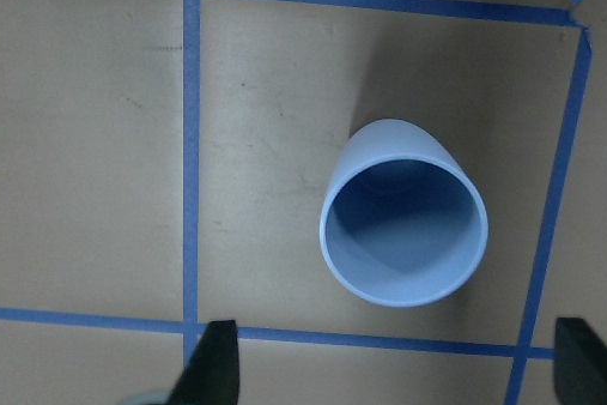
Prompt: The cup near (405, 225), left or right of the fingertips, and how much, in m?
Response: right by 0.017

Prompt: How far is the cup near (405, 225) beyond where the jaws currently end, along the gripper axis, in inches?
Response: 6.8

